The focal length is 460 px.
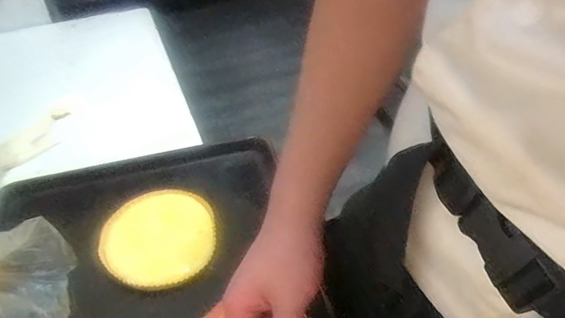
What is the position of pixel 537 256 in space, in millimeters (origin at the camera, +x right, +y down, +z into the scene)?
(118, 45, 211)

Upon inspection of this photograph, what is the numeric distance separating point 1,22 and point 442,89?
44.13 inches

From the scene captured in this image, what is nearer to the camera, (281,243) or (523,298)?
(523,298)

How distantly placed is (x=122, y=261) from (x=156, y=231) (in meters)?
0.060

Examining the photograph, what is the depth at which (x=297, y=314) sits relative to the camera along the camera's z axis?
0.374 metres

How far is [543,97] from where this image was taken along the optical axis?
17.9 cm

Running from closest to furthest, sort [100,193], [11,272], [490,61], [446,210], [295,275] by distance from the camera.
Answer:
[490,61], [446,210], [295,275], [11,272], [100,193]

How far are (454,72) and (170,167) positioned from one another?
0.561m

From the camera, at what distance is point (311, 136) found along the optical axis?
378 millimetres

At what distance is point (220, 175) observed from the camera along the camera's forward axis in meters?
0.720

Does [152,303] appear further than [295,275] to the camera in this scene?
Yes

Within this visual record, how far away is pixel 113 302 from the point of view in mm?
551

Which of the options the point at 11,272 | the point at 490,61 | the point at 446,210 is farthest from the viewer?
the point at 11,272

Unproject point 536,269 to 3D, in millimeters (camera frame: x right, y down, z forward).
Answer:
(118, 52, 212)

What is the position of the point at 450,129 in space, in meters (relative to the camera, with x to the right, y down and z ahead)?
(0.078, -0.014, 0.213)

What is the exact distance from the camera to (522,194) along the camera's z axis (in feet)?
0.631

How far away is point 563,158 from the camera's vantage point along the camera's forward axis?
7.00 inches

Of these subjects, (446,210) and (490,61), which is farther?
(446,210)

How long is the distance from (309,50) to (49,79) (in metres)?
0.825

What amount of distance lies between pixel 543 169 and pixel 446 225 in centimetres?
9.2

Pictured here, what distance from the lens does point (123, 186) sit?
663mm

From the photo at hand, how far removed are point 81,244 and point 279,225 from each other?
12.75 inches

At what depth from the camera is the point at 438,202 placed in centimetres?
27.1
